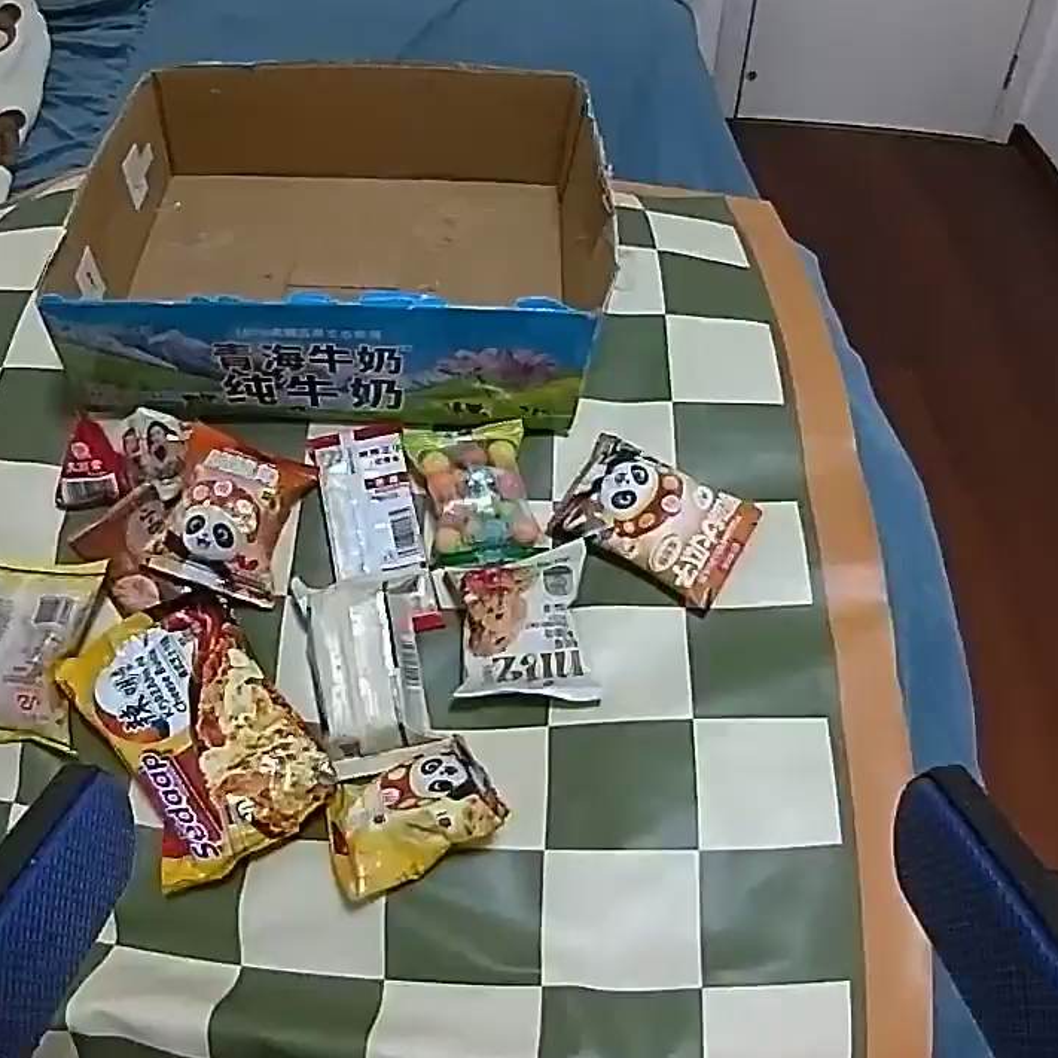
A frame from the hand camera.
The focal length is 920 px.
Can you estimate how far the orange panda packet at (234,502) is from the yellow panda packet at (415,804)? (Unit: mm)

About 216 mm.

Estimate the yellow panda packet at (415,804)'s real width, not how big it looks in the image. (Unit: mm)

About 92 mm.

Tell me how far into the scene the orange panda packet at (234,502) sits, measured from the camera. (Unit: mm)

About 550 mm.

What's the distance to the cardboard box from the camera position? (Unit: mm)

About 665 mm.

